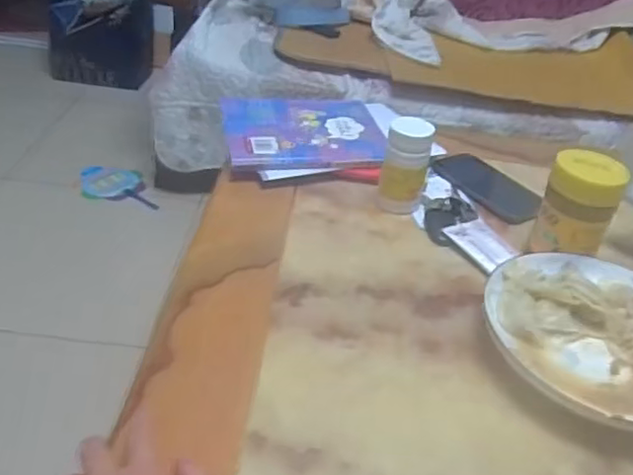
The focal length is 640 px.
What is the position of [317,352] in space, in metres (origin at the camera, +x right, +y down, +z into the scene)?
(0.000, 0.097, 0.565)

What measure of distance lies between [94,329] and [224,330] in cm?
99.7

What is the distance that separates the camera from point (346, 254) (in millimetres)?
682

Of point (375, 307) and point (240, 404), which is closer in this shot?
point (240, 404)

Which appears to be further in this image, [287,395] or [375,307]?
[375,307]

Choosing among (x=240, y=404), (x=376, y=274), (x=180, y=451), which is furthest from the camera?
(x=376, y=274)

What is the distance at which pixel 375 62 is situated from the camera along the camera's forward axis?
1455 millimetres

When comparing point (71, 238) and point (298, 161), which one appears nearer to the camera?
point (298, 161)

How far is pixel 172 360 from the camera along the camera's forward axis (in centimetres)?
53.8

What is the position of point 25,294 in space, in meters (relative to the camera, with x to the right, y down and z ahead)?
(-0.636, 0.121, 1.401)

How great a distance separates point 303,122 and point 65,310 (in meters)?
0.876

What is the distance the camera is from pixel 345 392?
1.749 ft

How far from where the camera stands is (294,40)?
1.552 meters

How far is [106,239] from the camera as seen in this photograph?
1490mm

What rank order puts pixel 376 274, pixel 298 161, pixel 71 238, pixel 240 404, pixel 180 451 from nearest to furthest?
pixel 180 451 < pixel 240 404 < pixel 376 274 < pixel 298 161 < pixel 71 238

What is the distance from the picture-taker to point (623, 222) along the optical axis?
2.610 ft

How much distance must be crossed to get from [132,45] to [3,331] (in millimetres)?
1024

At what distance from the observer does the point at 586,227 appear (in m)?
0.655

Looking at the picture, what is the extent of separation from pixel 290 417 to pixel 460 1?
1.545m

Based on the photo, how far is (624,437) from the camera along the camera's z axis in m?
0.539

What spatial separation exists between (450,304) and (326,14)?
3.676ft

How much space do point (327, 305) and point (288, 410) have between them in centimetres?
12.7

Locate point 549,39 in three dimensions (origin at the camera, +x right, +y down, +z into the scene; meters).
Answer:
(0.611, -0.523, 1.629)
